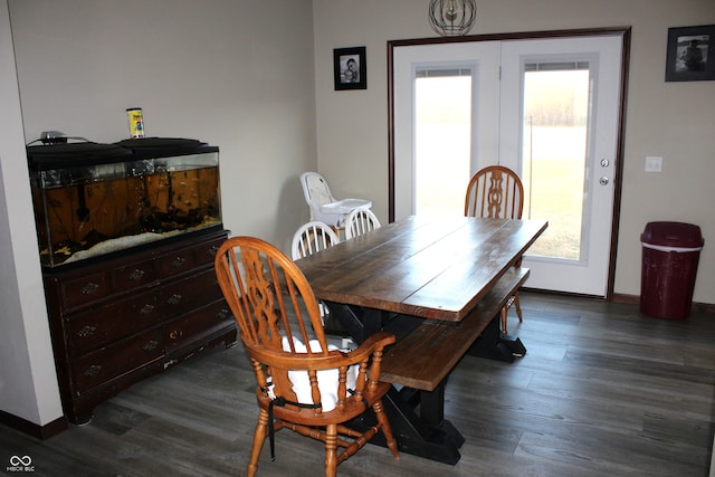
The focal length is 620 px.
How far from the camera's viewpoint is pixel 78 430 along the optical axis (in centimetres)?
291

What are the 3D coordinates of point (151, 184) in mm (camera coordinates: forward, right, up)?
(3244, -1079, 281)

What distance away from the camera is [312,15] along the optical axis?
5.29 metres

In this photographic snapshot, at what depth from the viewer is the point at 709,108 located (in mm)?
4141

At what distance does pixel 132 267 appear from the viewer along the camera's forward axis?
10.2 ft

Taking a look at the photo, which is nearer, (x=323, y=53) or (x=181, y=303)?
(x=181, y=303)

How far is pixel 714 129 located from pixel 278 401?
3.54 meters

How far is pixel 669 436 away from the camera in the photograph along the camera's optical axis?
9.03 ft

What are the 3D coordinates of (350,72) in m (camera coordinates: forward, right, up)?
(5.25, -0.06, 1.41)

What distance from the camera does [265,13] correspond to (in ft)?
15.5

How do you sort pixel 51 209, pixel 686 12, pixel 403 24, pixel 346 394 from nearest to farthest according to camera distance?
pixel 346 394
pixel 51 209
pixel 686 12
pixel 403 24

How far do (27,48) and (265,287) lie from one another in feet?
6.26

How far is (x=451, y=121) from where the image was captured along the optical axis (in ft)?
16.2

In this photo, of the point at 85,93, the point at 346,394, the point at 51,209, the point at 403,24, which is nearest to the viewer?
the point at 346,394

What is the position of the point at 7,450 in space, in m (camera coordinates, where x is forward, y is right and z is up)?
(2.74, -1.55, -0.94)

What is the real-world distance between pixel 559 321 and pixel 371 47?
2655 millimetres

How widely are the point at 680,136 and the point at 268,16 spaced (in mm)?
3109

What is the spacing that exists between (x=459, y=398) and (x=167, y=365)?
156 cm

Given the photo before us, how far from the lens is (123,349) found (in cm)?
309

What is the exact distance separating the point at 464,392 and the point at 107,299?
72.4 inches

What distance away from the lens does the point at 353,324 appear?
2.70 m

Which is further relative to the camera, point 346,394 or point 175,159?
point 175,159
